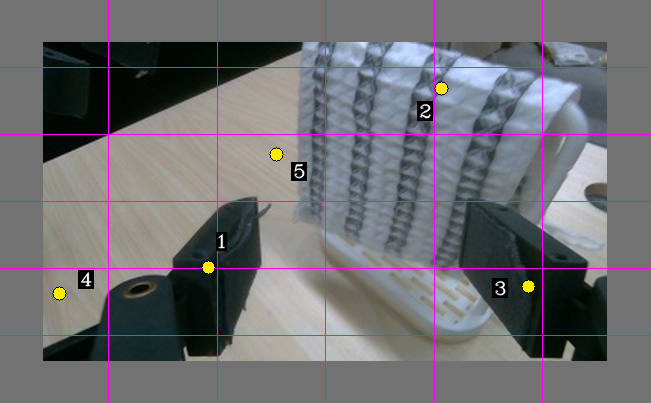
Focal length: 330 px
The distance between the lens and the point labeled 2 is 150 millimetres.
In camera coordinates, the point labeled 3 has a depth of 71 millimetres.
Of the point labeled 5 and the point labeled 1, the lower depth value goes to the point labeled 1.
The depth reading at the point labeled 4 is 311 millimetres.
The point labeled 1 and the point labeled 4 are 339 millimetres apart.
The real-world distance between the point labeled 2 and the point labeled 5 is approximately 299 millimetres.
